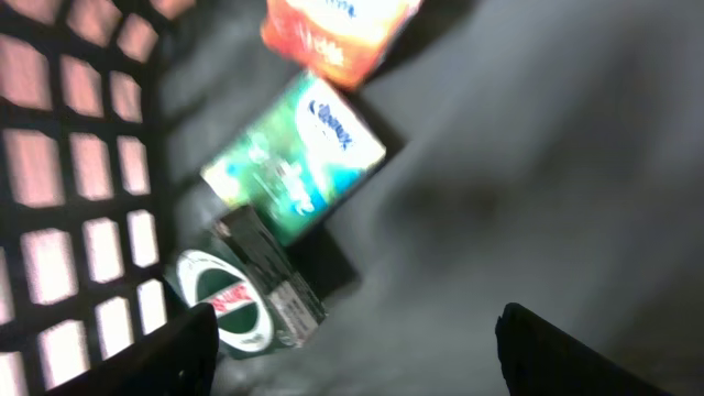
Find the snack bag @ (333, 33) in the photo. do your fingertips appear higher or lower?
The fingertips are lower in the photo.

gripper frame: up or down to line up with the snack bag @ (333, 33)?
Move the gripper up.

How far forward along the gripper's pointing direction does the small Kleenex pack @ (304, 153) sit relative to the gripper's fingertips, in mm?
85 mm.

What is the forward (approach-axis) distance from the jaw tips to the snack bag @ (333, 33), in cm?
Around 8.4 cm forward.

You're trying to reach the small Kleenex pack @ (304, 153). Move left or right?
Left for the small Kleenex pack @ (304, 153).

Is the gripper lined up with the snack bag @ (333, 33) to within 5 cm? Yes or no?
No.

